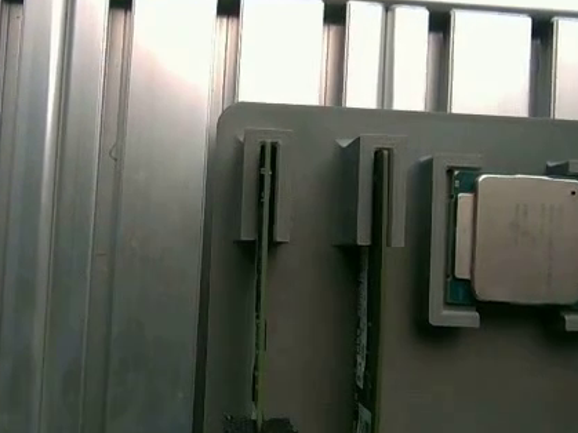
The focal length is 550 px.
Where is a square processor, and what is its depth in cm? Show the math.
Location: (529, 235)
Opposite edges: (526, 304), (531, 177)
Apparent size = √((531 − 526)² + (304 − 177)²) = 127 px
Physical size ≈ 4.2 cm
Distance from the camera = focal length × physical size ÷ apparent size = 550 × 4.2 ÷ 127 = 18.2 cm
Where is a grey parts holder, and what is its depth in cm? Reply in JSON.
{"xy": [479, 403], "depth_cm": 19.1}
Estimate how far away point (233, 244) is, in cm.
19.5
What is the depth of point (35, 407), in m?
0.194
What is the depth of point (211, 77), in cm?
20.1
